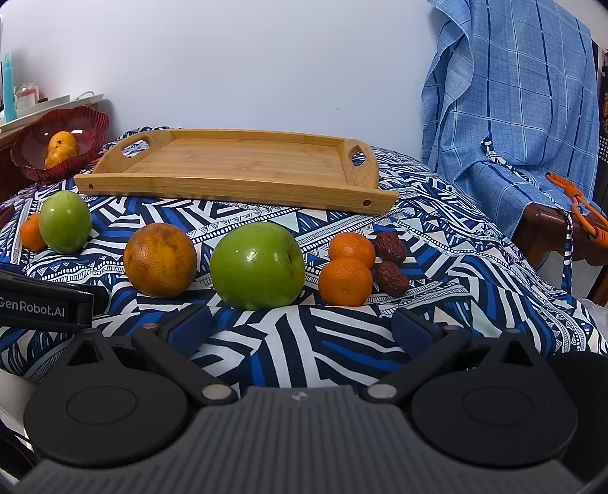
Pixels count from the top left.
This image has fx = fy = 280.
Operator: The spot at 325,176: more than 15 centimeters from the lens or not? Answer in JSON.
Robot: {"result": true}
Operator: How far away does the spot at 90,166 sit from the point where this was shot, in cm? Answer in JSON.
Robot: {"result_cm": 39.7}
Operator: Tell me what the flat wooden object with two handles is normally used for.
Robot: It is normally used for carrying or serving food and drinks.
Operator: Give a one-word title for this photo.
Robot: Fruit
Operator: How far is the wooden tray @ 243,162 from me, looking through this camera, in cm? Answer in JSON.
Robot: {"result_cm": 37.1}
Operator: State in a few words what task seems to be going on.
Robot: Picking up items from a table
